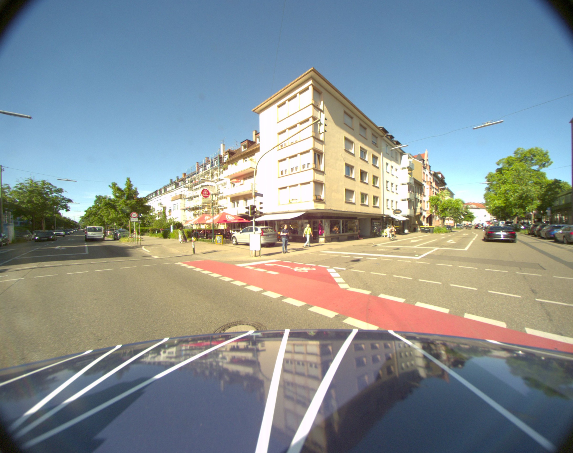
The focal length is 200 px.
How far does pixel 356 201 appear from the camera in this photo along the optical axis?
23.0 meters

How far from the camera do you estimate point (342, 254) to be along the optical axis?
12453mm

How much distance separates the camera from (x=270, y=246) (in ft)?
53.6

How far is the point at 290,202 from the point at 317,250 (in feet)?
21.7

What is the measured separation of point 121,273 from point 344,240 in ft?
59.8

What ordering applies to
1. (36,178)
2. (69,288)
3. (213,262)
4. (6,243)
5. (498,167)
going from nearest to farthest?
1. (69,288)
2. (213,262)
3. (6,243)
4. (36,178)
5. (498,167)

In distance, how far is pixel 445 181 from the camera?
70.8 meters

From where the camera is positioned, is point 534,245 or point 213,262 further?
point 534,245

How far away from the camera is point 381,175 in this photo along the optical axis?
28.4 m

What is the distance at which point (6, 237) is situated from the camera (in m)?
20.8

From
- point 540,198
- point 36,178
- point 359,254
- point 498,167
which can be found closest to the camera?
point 359,254

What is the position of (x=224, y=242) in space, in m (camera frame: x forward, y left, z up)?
(19.30, 6.09, -1.36)

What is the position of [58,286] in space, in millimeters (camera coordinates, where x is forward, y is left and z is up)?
(5943, 6767, -1690)

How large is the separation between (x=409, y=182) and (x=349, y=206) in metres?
20.1

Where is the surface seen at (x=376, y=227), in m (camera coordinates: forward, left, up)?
(28.69, -12.65, 0.25)

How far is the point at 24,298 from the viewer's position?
16.2 ft

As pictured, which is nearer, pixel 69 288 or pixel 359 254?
pixel 69 288

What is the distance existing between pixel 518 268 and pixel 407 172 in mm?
31736

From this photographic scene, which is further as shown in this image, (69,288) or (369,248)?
(369,248)

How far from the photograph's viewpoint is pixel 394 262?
9.06 metres

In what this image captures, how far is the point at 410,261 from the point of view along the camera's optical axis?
926 centimetres

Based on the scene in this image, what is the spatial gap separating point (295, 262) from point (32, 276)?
990 centimetres

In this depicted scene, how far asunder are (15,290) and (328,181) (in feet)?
61.0
